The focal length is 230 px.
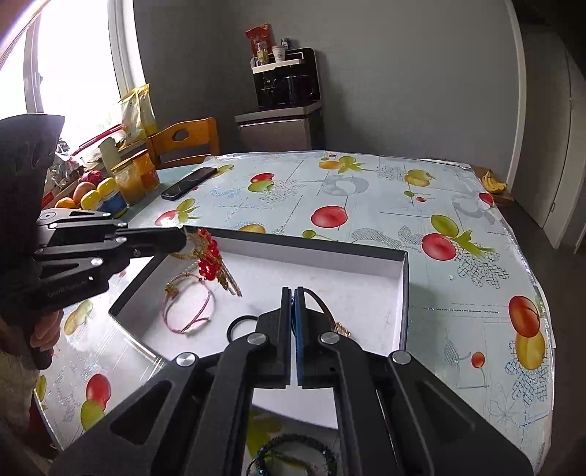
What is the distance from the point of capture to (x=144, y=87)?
71.6 cm

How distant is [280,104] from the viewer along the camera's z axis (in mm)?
1058

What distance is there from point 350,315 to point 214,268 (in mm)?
132

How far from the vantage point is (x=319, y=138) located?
116.7cm

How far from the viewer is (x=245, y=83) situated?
1.186 m

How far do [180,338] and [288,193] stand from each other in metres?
0.301

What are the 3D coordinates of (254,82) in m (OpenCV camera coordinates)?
(-0.217, -0.961, 1.119)

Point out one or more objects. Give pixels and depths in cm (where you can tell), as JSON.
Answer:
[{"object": "dark beaded bracelet", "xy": [293, 454]}, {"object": "phone", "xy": [189, 183], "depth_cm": 52.2}, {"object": "pink cord bracelet", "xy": [187, 311]}, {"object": "thin metal hoop", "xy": [319, 300]}, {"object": "black hair tie", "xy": [242, 326]}, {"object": "wooden chair", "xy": [183, 141], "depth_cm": 76.1}]

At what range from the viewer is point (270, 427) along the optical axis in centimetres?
13.2

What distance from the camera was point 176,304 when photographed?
0.786ft

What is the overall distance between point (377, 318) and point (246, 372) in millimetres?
166

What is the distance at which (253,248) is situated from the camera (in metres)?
0.275

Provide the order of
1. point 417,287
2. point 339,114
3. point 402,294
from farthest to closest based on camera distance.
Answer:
point 339,114, point 417,287, point 402,294

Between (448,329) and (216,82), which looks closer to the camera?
(448,329)

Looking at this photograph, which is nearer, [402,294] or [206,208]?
[402,294]

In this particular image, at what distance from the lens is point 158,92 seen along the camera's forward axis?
0.842m

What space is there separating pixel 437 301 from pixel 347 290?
0.100m

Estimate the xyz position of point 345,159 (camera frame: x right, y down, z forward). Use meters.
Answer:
(0.132, -0.193, 0.502)
